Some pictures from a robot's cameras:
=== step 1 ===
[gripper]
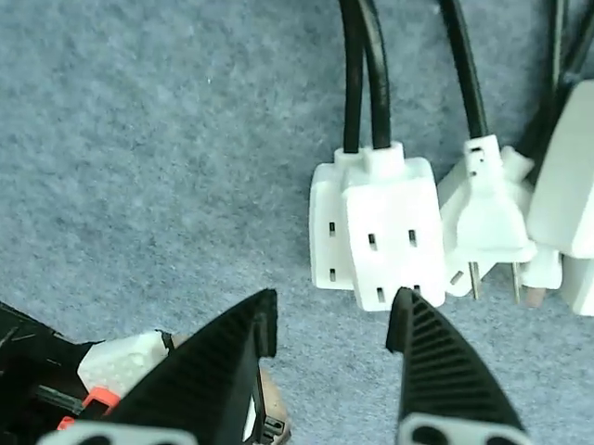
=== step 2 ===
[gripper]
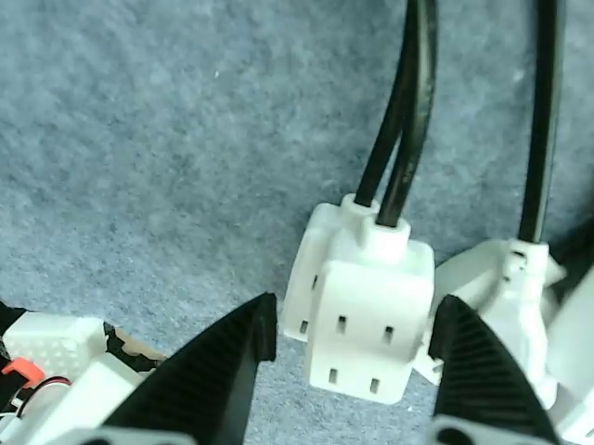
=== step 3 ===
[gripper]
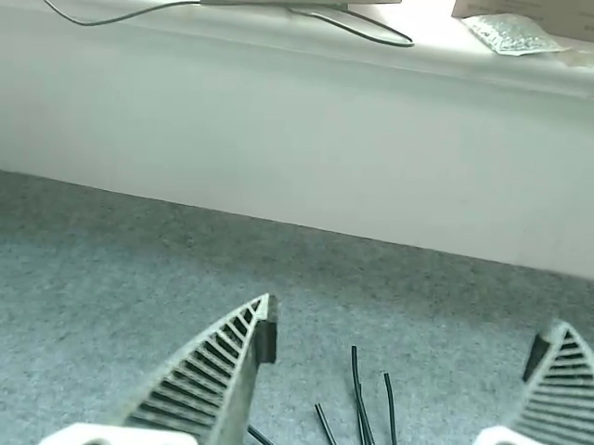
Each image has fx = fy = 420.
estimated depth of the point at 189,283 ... 48.1 centimeters
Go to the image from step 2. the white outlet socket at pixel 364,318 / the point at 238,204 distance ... 6.1 centimeters
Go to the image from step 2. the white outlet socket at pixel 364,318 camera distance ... 11.7 centimeters
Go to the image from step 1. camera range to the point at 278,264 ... 19.6 centimeters
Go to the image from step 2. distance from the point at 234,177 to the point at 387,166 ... 5.2 centimeters
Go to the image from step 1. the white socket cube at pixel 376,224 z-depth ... 12.9 centimeters
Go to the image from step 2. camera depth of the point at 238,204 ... 14.9 centimeters
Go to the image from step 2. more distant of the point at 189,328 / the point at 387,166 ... The point at 189,328
